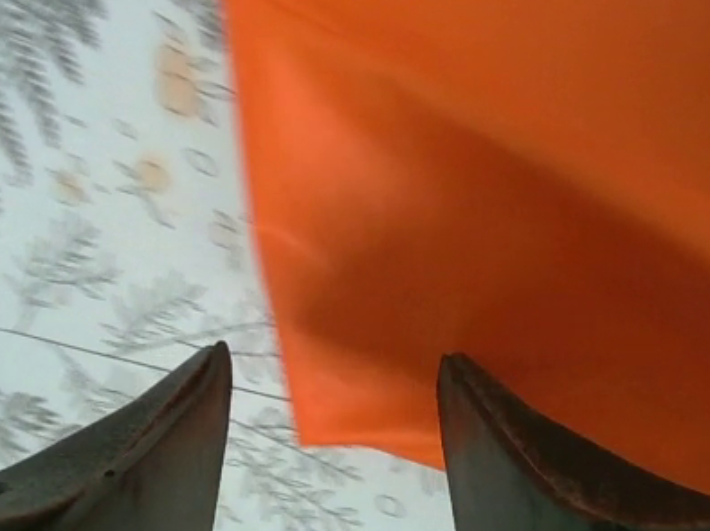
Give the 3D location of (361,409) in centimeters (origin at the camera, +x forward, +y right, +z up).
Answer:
(17.6, 0.1, -3.6)

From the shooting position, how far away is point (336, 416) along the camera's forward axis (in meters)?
0.18

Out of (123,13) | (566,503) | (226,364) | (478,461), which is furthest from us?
(123,13)

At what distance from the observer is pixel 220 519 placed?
0.21 meters

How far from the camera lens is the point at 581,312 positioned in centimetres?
14.5

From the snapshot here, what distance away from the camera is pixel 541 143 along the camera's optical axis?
0.14 metres

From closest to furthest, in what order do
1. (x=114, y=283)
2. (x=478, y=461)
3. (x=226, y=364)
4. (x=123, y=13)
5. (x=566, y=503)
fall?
(x=566, y=503)
(x=478, y=461)
(x=226, y=364)
(x=123, y=13)
(x=114, y=283)

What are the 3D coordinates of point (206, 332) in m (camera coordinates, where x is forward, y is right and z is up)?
(0.194, -0.041, -0.018)

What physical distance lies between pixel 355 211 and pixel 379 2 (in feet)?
0.14

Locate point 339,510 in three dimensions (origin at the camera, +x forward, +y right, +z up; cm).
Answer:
(18.9, -0.4, -6.6)

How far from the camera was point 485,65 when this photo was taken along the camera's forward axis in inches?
5.47

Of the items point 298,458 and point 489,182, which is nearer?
point 489,182

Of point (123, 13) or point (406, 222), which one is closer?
point (406, 222)

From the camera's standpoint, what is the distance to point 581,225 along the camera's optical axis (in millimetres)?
139

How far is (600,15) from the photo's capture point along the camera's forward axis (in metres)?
0.13

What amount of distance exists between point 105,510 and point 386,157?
0.328 feet

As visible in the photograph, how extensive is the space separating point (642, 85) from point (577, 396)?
0.212ft

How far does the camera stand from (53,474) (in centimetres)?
8.0

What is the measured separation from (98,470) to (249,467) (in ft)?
0.40

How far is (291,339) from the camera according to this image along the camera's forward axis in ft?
0.59

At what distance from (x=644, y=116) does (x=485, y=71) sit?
3.1 centimetres

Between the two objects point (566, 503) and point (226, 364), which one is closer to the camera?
point (566, 503)
